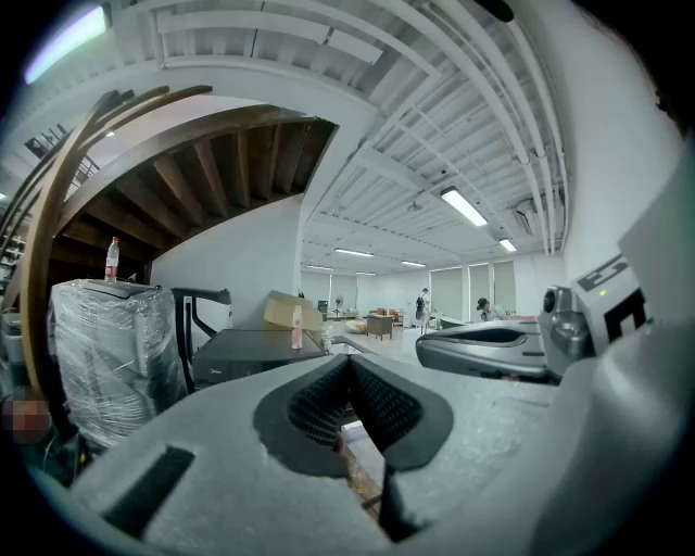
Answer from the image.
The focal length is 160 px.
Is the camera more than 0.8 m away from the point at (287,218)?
Yes

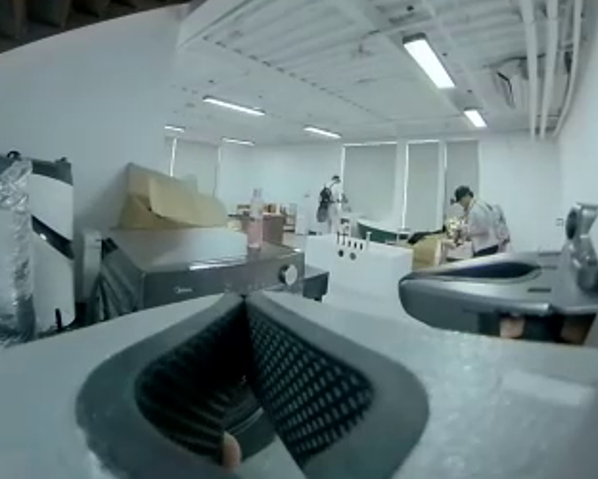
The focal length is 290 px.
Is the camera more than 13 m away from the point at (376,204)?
No

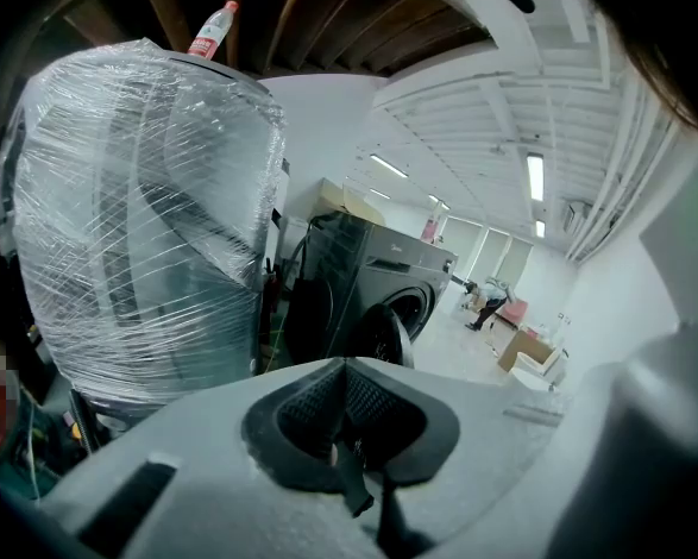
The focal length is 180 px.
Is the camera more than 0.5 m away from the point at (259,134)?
No

